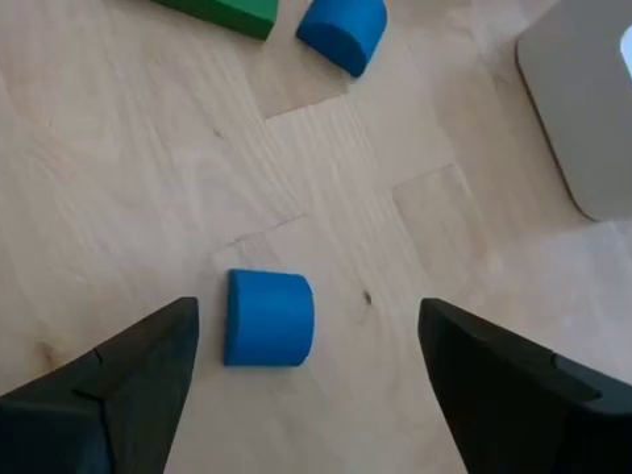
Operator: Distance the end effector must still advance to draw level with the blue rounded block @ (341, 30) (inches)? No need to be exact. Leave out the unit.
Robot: 4
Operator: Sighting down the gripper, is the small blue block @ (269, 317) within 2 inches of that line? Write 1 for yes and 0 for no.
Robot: 1
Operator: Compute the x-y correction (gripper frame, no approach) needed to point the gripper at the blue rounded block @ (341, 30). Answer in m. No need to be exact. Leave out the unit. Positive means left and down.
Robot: (-0.02, -0.08)
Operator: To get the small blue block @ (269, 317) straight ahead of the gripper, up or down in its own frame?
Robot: down
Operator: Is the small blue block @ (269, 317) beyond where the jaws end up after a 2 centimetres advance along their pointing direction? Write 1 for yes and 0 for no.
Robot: 1
